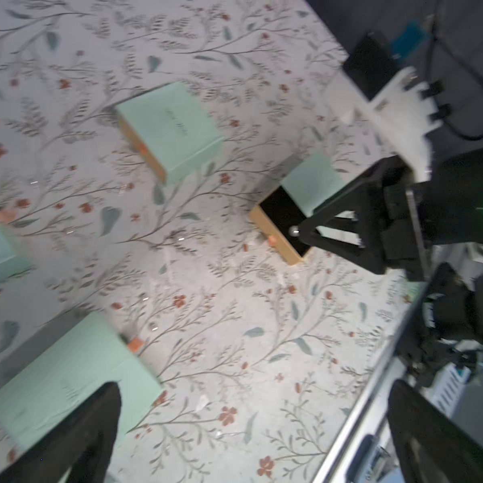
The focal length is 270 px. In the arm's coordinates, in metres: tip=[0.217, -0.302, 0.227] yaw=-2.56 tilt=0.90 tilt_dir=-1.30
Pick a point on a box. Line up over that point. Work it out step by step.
Box: pixel (165, 123)
Where the gripper would land: (177, 369)
Error right in the picture ≈ -0.043 m
Error up in the picture ≈ 0.249 m
Picture right, in the arm's axes = (cos(yaw), sin(yaw)) = (cos(-2.56), sin(-2.56)) = (-0.836, -0.549)
Picture up, in the arm's axes = (-sin(yaw), cos(yaw)) = (0.549, -0.836)
Move = error right × picture right + error up × picture up = -0.043 × (-0.836, -0.549) + 0.249 × (0.549, -0.836) = (0.173, -0.185) m
Target = tip + move = (0.217, -0.302) + (0.173, -0.185) = (0.390, -0.487) m
Distance to move = √(0.173² + (-0.185)²) = 0.253 m
Already lined up (within 0.02 m)? 0.253 ≥ 0.02, so no
